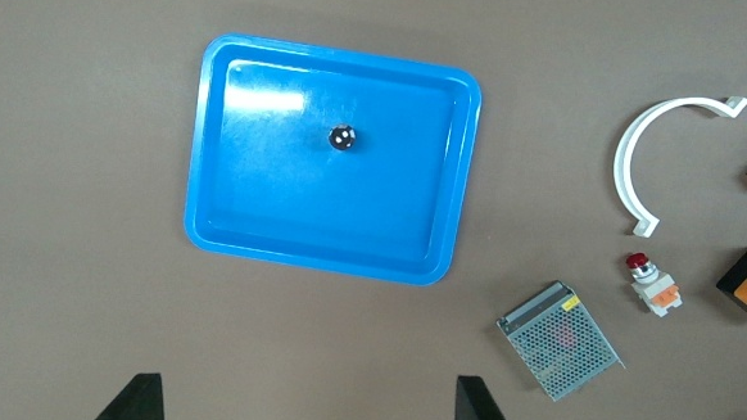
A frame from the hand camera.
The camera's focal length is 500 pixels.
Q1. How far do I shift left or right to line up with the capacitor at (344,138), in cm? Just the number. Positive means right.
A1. 1.4

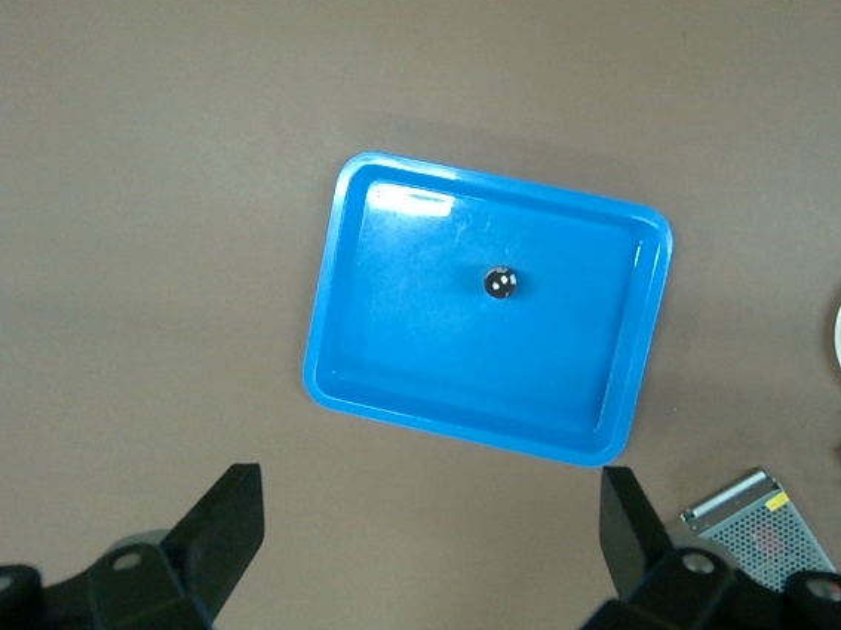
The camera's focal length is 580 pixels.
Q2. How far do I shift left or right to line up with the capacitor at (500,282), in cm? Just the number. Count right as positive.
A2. 4.1

